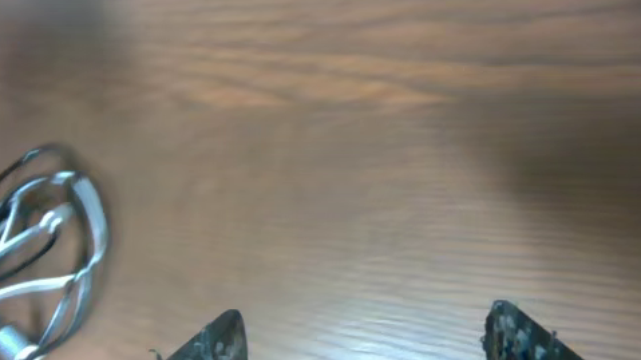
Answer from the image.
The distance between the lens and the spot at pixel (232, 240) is 0.28 metres.
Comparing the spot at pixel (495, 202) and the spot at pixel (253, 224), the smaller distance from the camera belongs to the spot at pixel (495, 202).
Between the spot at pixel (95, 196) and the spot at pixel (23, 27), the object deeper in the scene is the spot at pixel (23, 27).
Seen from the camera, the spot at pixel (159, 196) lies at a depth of 0.31 metres.
